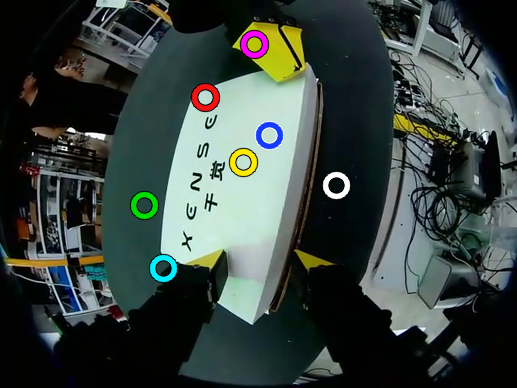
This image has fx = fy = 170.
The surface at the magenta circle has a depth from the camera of 7.5 cm.
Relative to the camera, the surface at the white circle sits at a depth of 14.0 cm.
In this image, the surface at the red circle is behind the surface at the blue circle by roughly 5.5 cm.
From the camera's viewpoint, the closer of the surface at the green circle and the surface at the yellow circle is the surface at the yellow circle.
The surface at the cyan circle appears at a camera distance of 22.6 cm.
